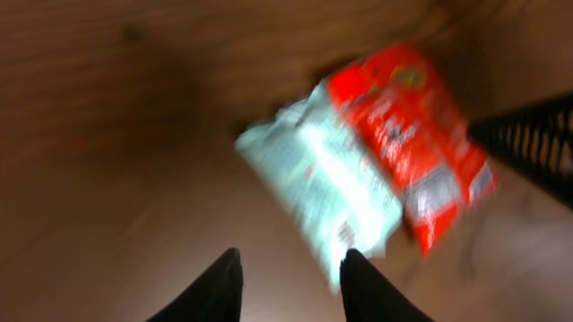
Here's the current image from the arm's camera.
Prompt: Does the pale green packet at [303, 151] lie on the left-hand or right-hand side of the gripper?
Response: Right

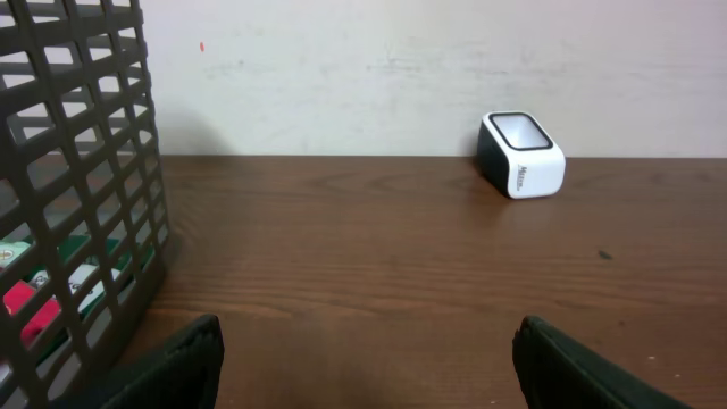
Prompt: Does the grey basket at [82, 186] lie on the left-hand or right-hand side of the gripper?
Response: Left

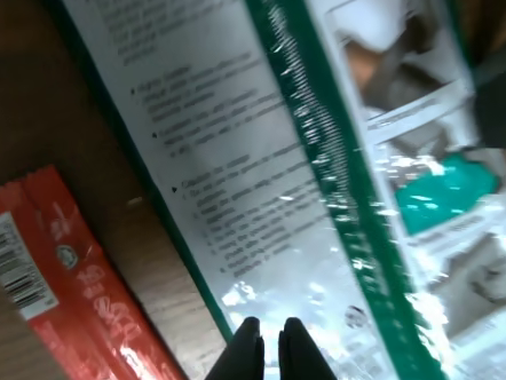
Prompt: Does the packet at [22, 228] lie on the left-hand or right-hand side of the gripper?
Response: Left

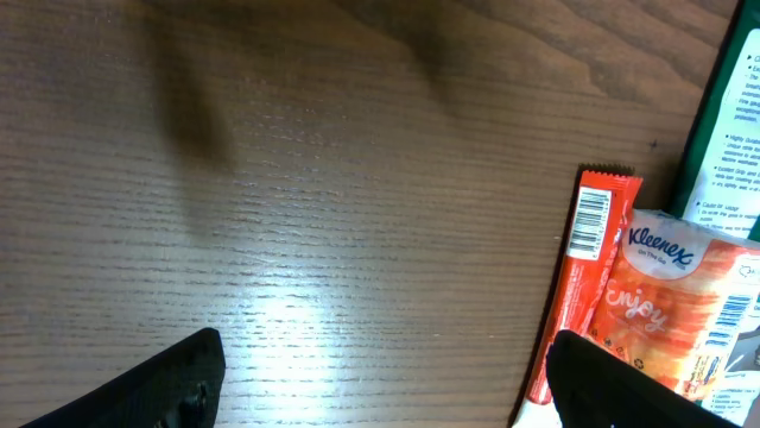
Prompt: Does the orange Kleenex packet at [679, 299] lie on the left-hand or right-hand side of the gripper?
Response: Right

